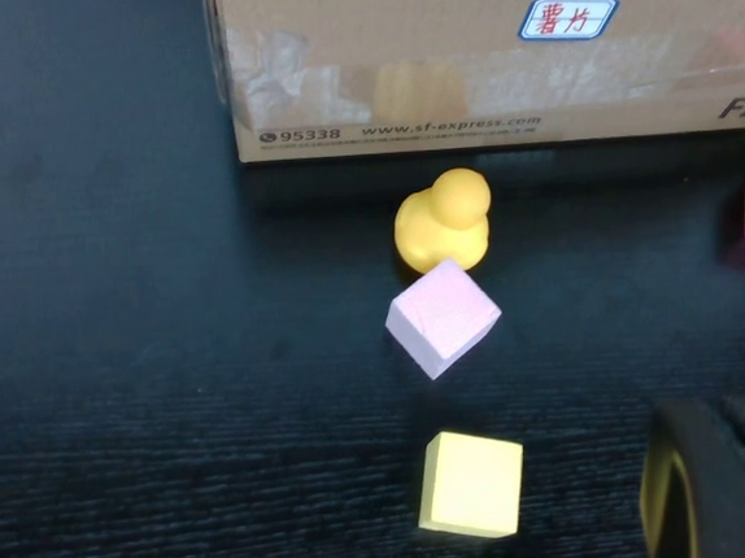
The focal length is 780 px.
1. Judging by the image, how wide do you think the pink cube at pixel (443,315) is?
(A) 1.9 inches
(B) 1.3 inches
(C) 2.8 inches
A
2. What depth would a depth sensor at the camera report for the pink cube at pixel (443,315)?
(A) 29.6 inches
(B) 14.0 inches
B
